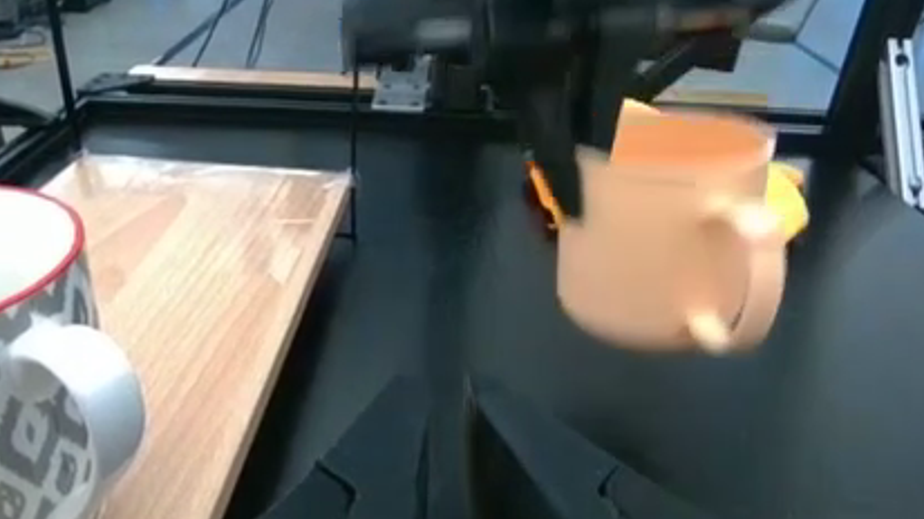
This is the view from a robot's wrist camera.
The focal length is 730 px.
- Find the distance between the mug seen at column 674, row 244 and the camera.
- 11.1 in
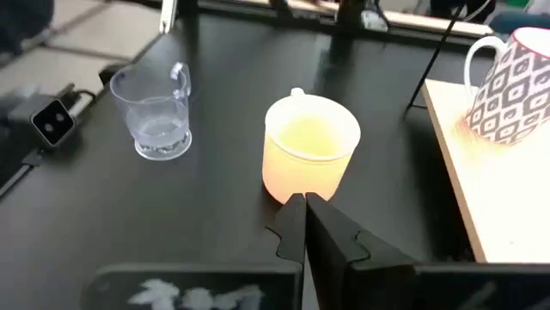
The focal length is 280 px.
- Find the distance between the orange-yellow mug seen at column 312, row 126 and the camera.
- 11.2 in
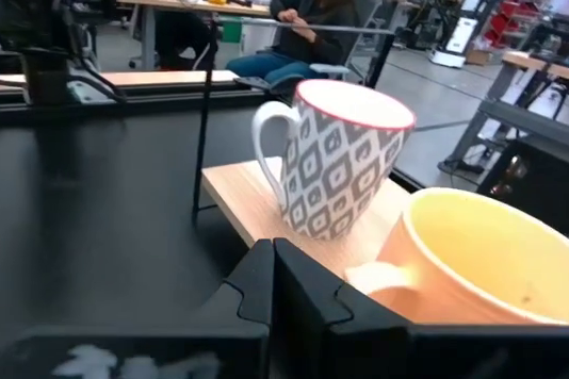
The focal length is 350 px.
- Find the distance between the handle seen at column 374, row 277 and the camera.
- 5.6 in
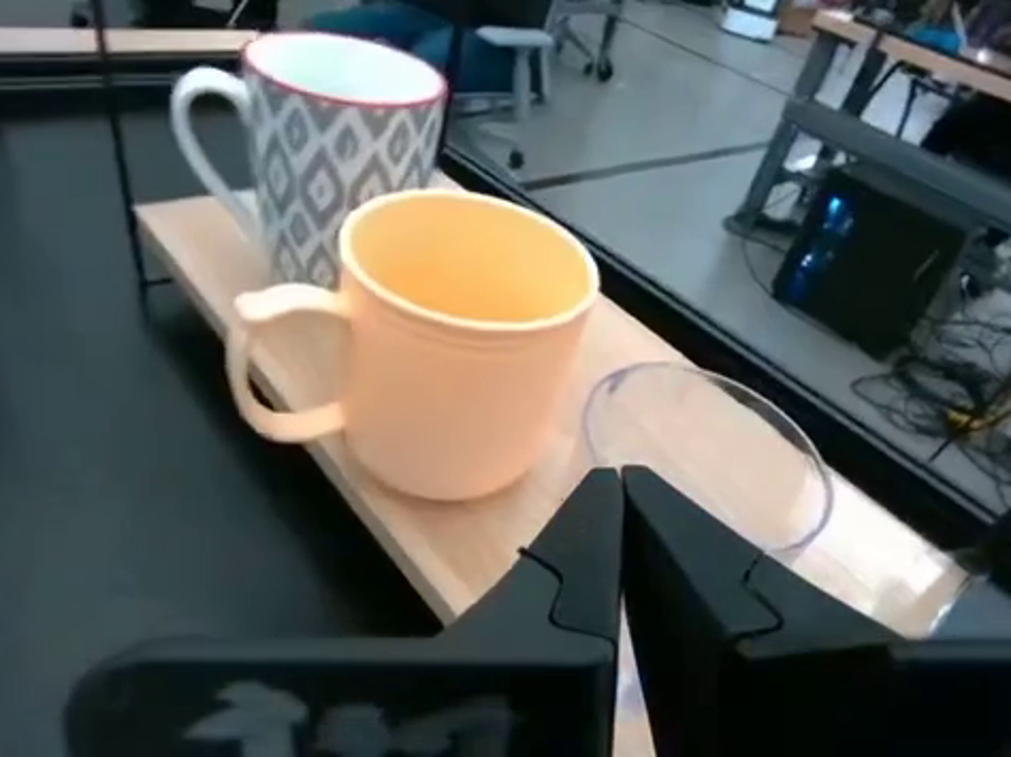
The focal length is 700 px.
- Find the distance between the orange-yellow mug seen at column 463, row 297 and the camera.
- 10.4 in
